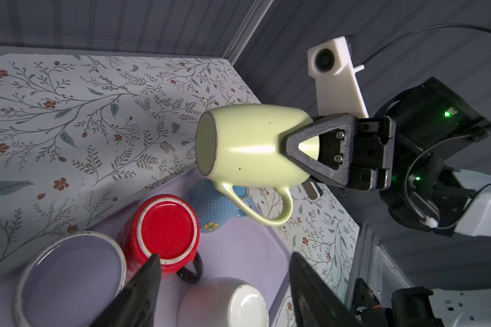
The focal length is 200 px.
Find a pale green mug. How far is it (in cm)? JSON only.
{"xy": [241, 132], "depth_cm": 16.2}
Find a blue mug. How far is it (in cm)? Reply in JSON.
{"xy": [215, 209], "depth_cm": 28.7}
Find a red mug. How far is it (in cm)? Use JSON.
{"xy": [161, 231], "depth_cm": 22.2}
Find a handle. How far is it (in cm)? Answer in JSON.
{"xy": [223, 187], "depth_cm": 17.7}
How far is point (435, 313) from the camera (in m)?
0.309
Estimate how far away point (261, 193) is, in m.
0.465
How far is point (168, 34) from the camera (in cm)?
53.5
